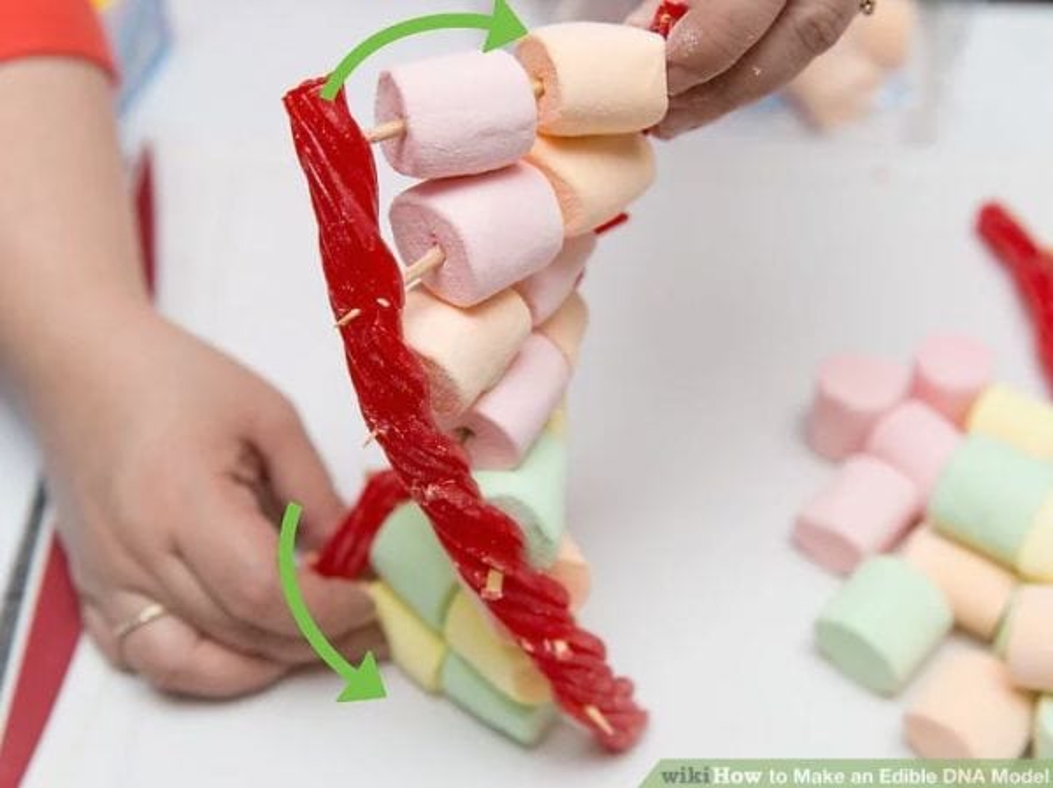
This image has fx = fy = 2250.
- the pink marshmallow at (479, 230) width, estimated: 2.3 centimetres
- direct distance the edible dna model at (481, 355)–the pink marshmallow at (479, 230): 2.8 centimetres
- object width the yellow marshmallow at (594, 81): 2.1 centimetres
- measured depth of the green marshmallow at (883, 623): 50.8 centimetres
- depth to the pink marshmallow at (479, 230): 41.4 centimetres
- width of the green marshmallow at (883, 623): 2.5 centimetres
